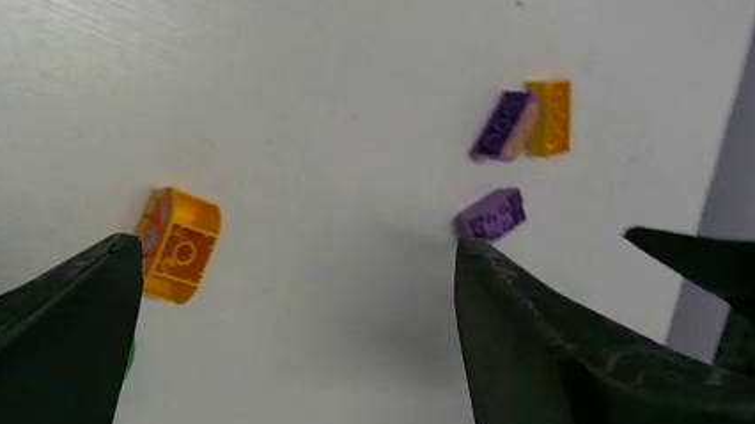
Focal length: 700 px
- If you cut the photo vertically between the purple lego at (484, 220) and the orange lego at (181, 224), would the orange lego at (181, 224) be on the left-hand piece?
[1] yes
[2] no
- 1
- Always grabbing the leftmost remaining item in view, which of the orange lego at (181, 224) or the purple lego at (484, 220) gets picked second?
[1] the orange lego
[2] the purple lego
- 2
